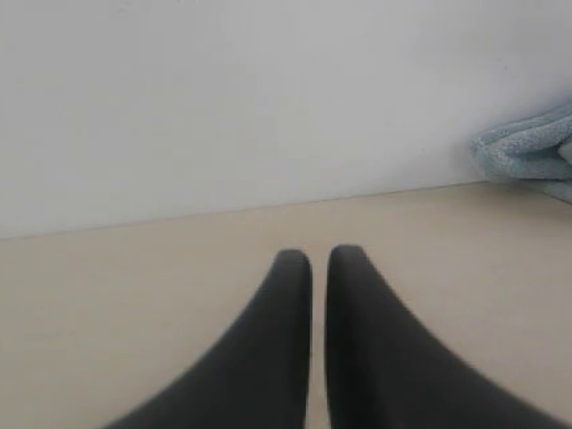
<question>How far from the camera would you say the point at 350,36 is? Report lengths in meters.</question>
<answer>0.633 meters</answer>
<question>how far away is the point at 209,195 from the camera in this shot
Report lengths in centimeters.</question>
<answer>72.1 centimeters</answer>
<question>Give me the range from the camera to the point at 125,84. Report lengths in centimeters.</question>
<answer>66.7 centimeters</answer>
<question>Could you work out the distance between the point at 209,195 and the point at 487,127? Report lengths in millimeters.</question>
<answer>307 millimeters</answer>
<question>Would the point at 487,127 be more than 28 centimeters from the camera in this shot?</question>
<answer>yes</answer>
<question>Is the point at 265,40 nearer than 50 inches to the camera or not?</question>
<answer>yes</answer>
